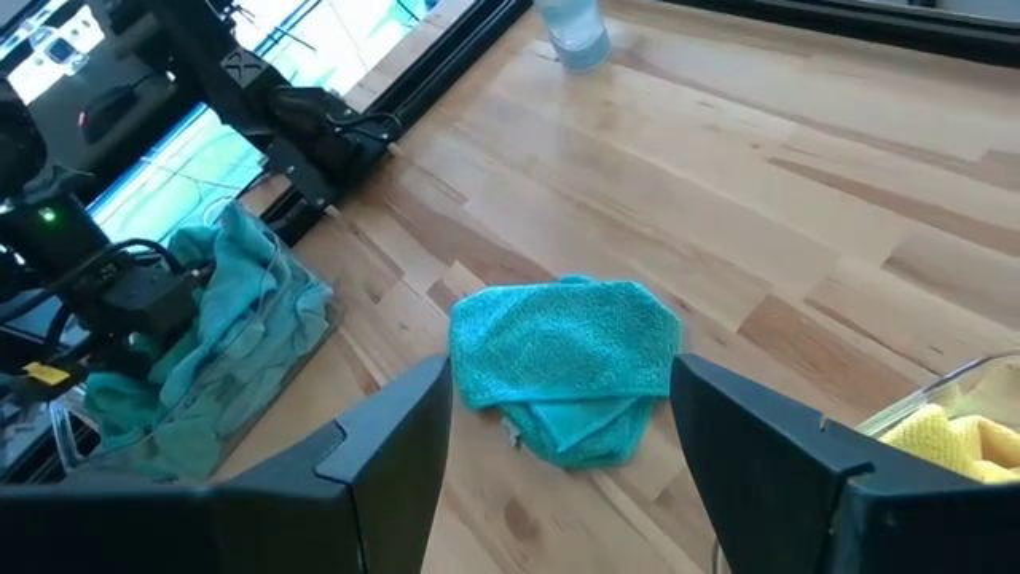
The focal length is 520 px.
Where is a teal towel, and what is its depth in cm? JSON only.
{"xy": [564, 345], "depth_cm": 38.2}
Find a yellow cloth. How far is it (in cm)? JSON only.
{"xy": [968, 444], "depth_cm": 18.5}
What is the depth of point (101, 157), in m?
0.92
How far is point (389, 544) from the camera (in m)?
0.07
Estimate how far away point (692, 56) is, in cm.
50.5
